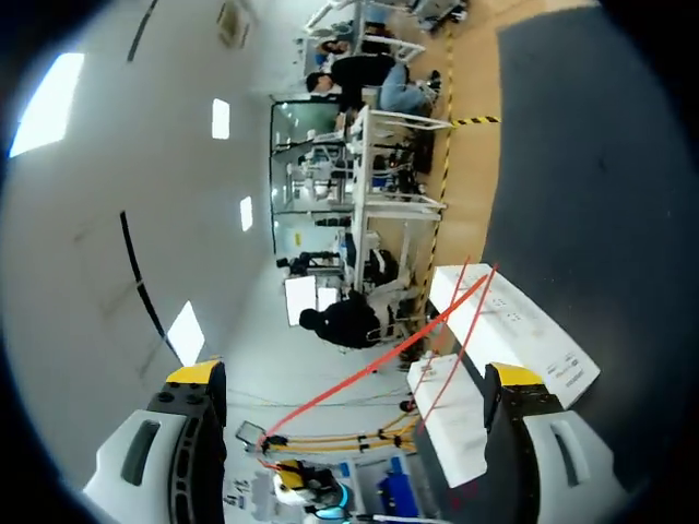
Q1. How far back from the lens is point <167, 326>?
A1. 1.71 metres

Q2. Which of point <233, 348> and point <398, 104> is the camera farther from?
A2. point <233, 348>

Q3. Which is the more distant of point <391, 242> and point <240, 238>?
A3. point <240, 238>

Q4. What distance separates point <402, 284> from the camera?
A4. 2.42 metres

Q5. I need to know: is point <417, 197> over 3 metres from the camera? (yes/no)
A5. no

